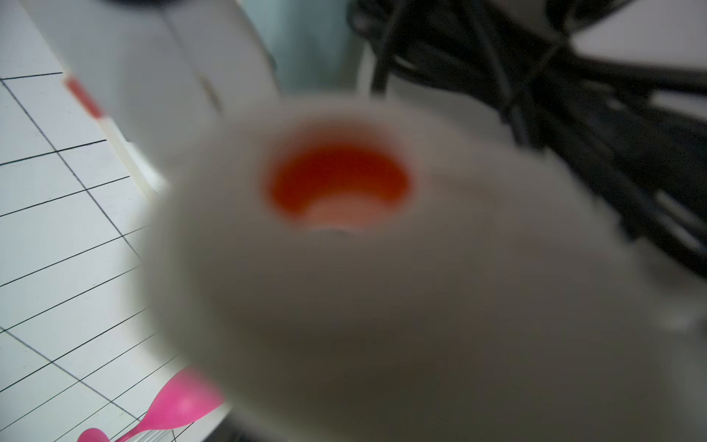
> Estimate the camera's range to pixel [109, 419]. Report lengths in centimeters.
42.3 centimeters
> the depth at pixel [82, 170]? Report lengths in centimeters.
33.0 centimeters
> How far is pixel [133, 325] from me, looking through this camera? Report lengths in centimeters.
41.7 centimeters
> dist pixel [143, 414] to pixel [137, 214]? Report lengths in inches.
14.1 inches
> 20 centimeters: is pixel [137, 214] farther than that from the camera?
Yes
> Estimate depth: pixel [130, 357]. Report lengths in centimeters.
42.4 centimeters
